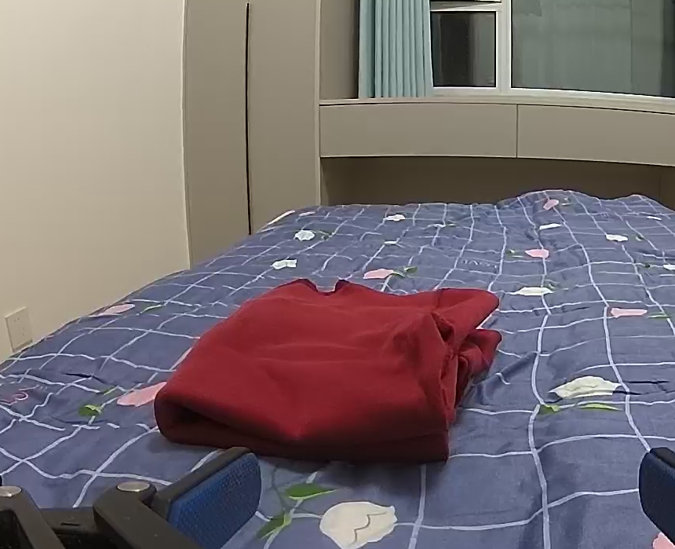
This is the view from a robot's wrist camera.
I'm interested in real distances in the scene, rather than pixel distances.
1. How far is point column 328, row 5 to point column 508, row 82? Tell me briefly.
91 cm or so.
2. Estimate how far point column 14, row 211 lies from point column 432, row 118 in the physical scene. Tell me briefly.
Around 133 cm, point to point.
3. Estimate how far from the lens point column 14, row 211 is. Answer in a sentence.
The camera is 135 cm from point column 14, row 211.
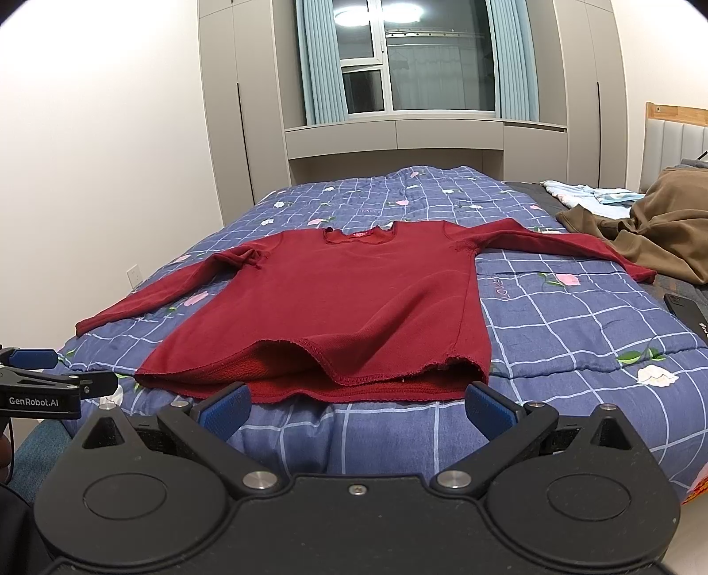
4. How far is point column 609, row 191 to point column 577, row 179? Tell me briefly.
87 cm or so.
5. Estimate how far point column 158, row 178 lies from point column 423, row 445 in the physical scene. Tell me briefly.
Around 180 cm, point to point.
6. Estimate how far from the lens point column 152, row 249 is. Answer in a sentence.
The camera is 141 cm from point column 152, row 249.
